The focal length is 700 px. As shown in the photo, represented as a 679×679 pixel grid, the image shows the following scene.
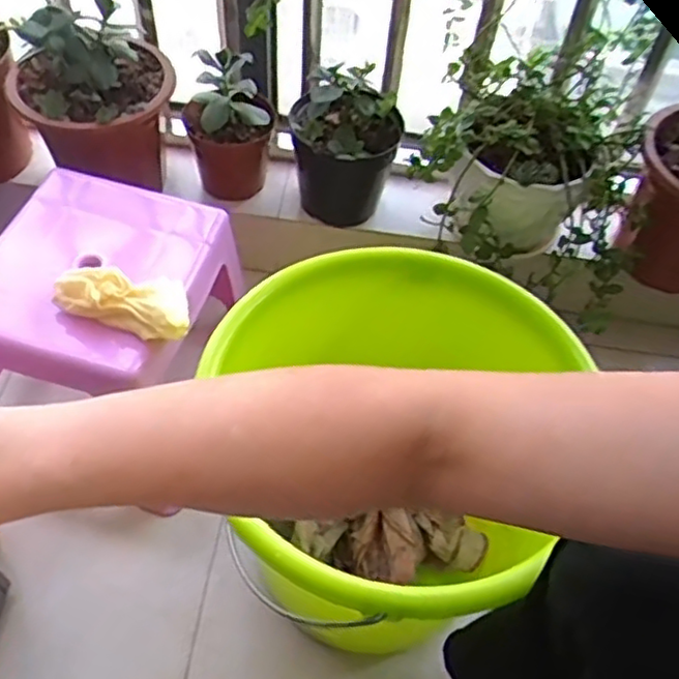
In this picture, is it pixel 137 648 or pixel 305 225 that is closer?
pixel 137 648

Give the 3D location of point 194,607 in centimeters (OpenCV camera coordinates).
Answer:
(-15.3, 28.1, 73.9)

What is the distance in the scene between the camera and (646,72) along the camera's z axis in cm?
96.4

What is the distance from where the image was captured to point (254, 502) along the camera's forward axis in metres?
0.346

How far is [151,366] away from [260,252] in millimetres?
362

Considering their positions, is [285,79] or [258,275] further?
[258,275]

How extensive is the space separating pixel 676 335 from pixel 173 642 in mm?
778

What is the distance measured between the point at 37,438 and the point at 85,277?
1.202 ft

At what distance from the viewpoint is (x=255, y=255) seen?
987 mm

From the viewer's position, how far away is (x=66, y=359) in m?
0.641

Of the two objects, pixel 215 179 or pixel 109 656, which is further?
pixel 215 179

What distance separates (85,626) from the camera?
27.72 inches

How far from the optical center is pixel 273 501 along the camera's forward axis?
1.140ft

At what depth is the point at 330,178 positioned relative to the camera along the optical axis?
2.805 ft

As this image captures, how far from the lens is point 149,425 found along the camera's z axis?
317 mm

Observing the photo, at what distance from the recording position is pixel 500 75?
882mm

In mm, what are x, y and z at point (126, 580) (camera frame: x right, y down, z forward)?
(-226, 256, 748)

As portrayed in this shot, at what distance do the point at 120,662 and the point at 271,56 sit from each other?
28.63 inches

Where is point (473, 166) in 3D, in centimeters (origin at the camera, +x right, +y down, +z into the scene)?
(15.3, -19.9, 80.6)

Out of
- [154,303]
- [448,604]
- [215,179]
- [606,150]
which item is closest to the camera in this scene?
[448,604]

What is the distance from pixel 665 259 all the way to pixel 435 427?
643 mm

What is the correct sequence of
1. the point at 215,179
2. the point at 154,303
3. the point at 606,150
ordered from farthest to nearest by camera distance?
the point at 215,179, the point at 606,150, the point at 154,303

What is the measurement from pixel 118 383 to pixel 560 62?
62.5cm
